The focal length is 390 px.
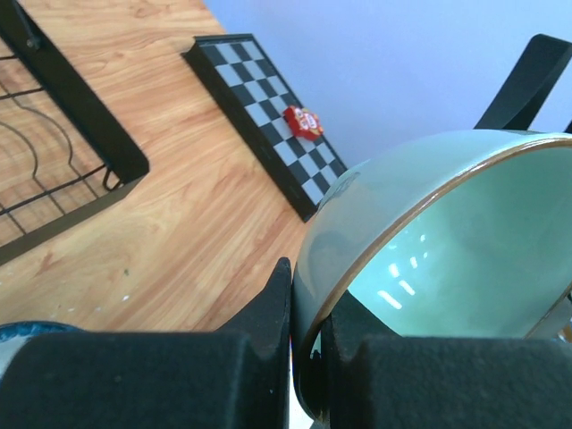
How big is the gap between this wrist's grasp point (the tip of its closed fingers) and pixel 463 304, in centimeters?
6.9

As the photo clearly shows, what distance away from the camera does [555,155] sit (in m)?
0.111

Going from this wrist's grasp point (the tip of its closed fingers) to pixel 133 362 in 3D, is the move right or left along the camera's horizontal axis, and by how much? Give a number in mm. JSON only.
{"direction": "left", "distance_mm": 22}

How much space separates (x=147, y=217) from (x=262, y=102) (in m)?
0.283

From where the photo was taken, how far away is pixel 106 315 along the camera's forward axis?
0.349 metres

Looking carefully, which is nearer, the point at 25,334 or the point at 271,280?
the point at 271,280

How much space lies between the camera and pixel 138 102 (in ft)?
1.596

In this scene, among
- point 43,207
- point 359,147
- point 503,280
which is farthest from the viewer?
point 359,147

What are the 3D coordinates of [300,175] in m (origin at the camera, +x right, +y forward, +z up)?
(0.024, 0.593, 0.059)

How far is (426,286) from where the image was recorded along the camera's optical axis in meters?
0.159

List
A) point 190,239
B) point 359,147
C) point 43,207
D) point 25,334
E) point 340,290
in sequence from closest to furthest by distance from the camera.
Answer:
point 340,290 → point 25,334 → point 43,207 → point 190,239 → point 359,147

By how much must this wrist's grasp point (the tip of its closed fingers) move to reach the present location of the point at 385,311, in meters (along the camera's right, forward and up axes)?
(0.032, 0.006, -0.020)

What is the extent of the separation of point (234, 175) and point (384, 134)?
13.05 inches

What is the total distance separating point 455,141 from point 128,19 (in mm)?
571

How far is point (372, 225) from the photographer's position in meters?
0.086

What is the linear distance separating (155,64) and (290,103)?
23.0cm

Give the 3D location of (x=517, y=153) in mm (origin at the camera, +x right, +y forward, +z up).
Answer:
(54, 86, 14)

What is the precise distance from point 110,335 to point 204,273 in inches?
16.30

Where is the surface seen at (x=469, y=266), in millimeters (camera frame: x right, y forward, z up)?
(77, 156, -22)

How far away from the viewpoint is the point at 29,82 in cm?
37.9

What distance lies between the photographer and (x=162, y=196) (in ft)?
1.468

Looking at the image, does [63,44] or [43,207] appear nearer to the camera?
[43,207]

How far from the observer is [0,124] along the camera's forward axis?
1.165 feet

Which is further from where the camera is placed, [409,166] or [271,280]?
[271,280]

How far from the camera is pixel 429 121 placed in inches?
26.96

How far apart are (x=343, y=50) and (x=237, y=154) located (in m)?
0.292

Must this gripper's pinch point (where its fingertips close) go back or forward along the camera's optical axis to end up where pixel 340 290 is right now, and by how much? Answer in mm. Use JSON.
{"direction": "back", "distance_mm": 62}
